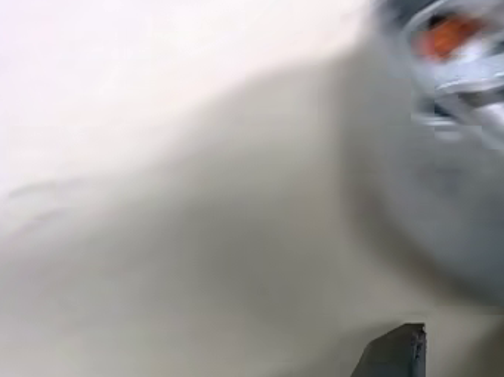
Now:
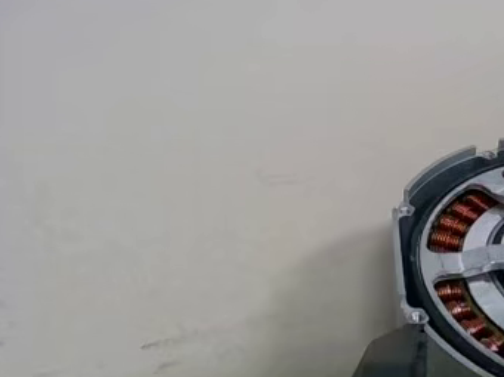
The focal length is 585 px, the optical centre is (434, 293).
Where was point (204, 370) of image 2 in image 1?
[143, 245]
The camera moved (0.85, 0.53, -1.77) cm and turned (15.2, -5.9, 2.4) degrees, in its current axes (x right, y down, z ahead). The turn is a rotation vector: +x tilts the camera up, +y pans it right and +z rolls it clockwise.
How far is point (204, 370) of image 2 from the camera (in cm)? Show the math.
In image 1: (143, 245)
Lens distortion: small
Corrected for the turn = (143, 245) rotated by (-15.2, 5.9, -2.4) degrees = (213, 411)
Shift in y = 411 - 370 = 41 px
Pixels from centre = 411 - 293 = 118 px
Depth = (focal length * move down - pixels from centre * move ahead) / shift = (585 * 0.53 - 118 * (-1.77)) / 41 = (310.05 - (-208.86)) / 41 = 518.91 / 41 = 12.7 cm
